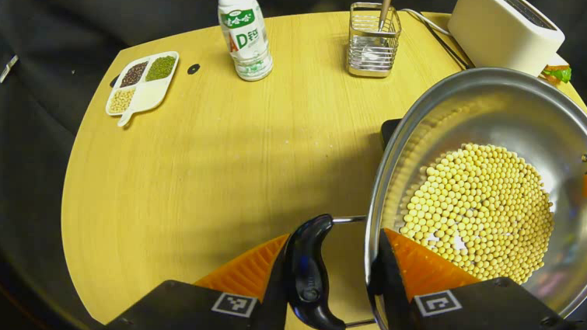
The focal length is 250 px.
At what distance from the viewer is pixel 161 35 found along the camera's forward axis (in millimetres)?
529

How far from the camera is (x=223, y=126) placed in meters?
0.371

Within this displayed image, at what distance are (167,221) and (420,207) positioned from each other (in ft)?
1.038

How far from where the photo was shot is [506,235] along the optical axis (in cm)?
15.2

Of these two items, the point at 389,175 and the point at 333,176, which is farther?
the point at 333,176

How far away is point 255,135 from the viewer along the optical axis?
357 millimetres

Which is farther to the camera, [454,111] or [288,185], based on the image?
[288,185]

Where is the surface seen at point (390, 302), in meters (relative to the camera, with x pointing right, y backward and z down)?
(0.034, -0.079, 0.063)

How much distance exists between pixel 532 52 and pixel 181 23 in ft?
2.529

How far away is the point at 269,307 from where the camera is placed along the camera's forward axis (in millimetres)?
77

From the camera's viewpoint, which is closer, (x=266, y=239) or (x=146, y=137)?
(x=266, y=239)

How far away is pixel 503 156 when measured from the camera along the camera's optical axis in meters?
0.177

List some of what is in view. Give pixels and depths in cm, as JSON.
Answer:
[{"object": "desk", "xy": [208, 166], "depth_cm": 34.5}]

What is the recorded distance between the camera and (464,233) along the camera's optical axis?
0.161m

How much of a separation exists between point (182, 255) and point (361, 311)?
236 mm

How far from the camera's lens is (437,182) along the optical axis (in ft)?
0.593

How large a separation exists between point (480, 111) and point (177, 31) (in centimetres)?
70.1

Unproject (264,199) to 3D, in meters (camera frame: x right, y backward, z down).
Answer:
(-0.037, -0.316, 0.050)
